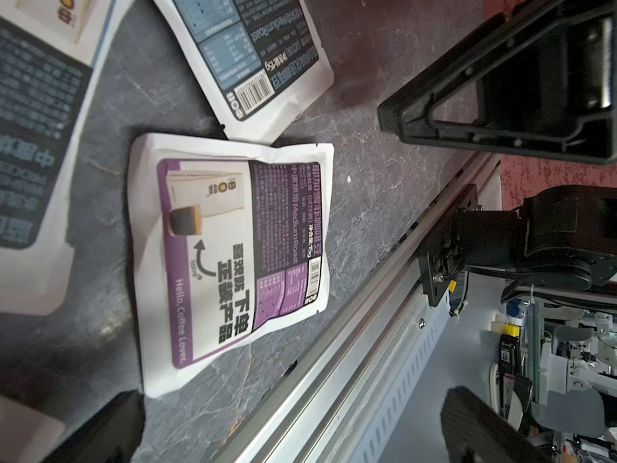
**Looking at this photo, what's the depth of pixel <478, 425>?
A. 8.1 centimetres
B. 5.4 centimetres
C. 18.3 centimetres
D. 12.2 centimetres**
A. 8.1 centimetres

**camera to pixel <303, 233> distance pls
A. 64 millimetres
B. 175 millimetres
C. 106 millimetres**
B. 175 millimetres

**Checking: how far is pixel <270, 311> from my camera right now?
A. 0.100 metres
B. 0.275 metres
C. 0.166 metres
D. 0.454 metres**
C. 0.166 metres

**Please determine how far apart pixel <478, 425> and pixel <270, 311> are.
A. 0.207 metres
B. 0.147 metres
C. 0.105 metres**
C. 0.105 metres

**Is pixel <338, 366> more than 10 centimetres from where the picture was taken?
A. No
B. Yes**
B. Yes

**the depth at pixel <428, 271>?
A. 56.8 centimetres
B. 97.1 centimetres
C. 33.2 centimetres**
C. 33.2 centimetres

